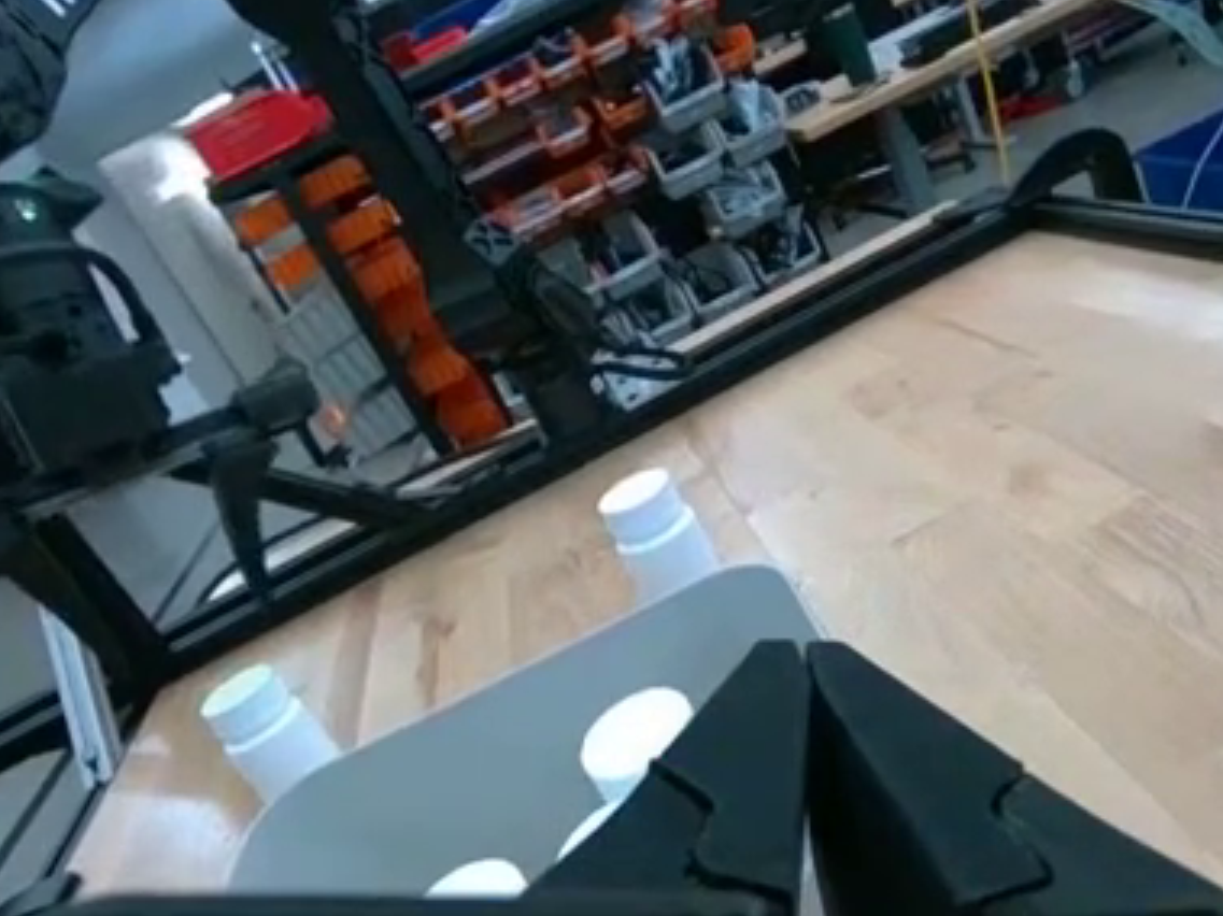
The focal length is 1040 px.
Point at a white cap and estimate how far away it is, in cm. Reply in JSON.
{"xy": [640, 724], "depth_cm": 30.1}
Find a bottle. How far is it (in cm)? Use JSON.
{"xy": [282, 749], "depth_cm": 47.5}
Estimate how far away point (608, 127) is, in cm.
243.5
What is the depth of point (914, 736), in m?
0.080
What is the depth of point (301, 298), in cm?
301.7
